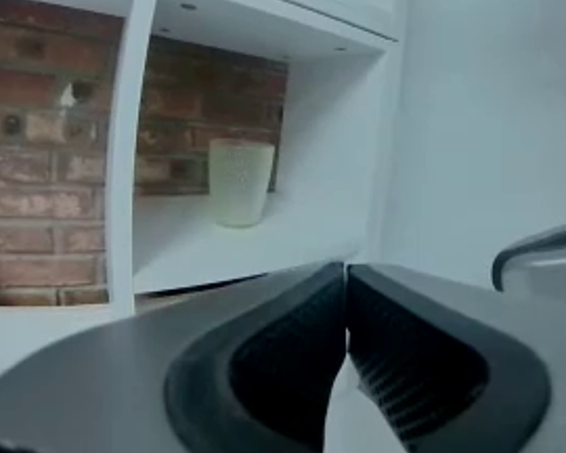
If I drew a straight line from the cup near 240,181 to the point at 426,36, how long would it be in centimeters? Digits only. 43.2
How far from the camera would you say the cup near 240,181 is in centimeters? Digits only. 35.5
What is the distance between the camera and the point at 426,36 in centimeters? Digits only. 46.0
Compute the depth of the point at 196,57 in camera coordinates. Report lengths in centimeters. Digits only. 48.9
Please report the distance between the lens and the point at 502,124. Report lengths in centimeters. Digits only. 39.6
Which is further into the scene, the point at 432,202 or the point at 361,24? point at 432,202
